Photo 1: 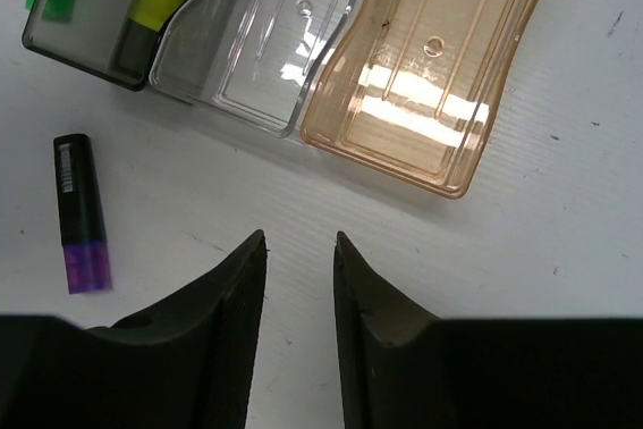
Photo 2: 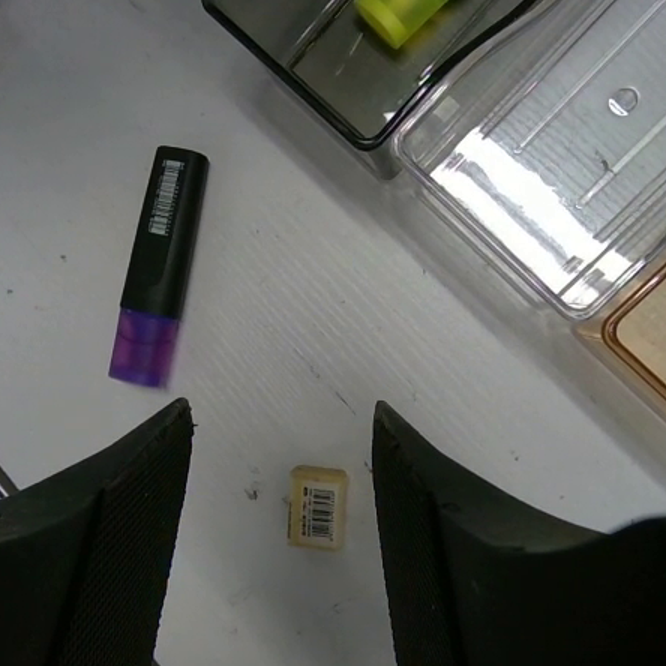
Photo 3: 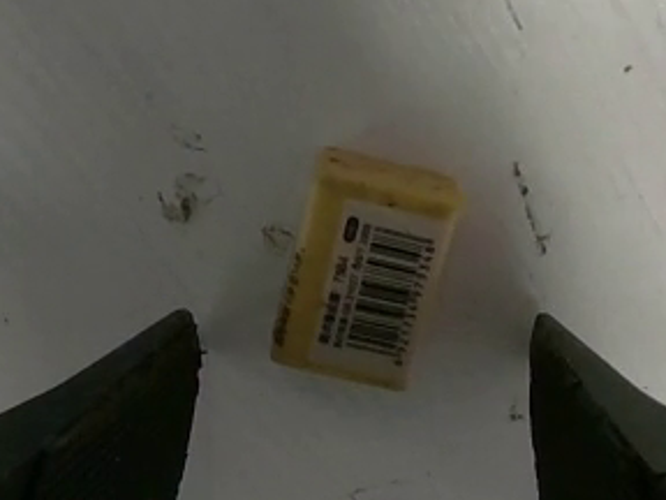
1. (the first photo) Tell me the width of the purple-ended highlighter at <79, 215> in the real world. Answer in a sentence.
A grasp on the purple-ended highlighter at <79, 215> requires a jaw opening of about 26 millimetres.
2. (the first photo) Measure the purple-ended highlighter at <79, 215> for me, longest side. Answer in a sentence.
The length of the purple-ended highlighter at <79, 215> is about 105 millimetres.
